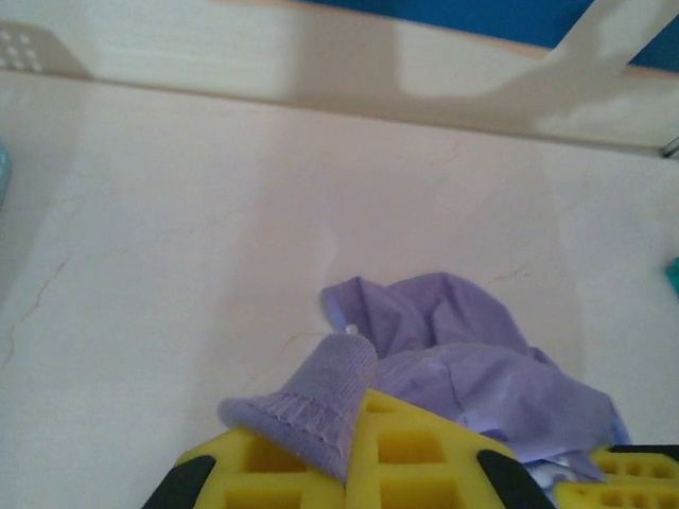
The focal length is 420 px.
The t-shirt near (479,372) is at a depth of 0.27 m.
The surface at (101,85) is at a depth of 0.45 m.
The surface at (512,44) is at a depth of 0.50 m.
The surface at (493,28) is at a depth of 0.47 m.
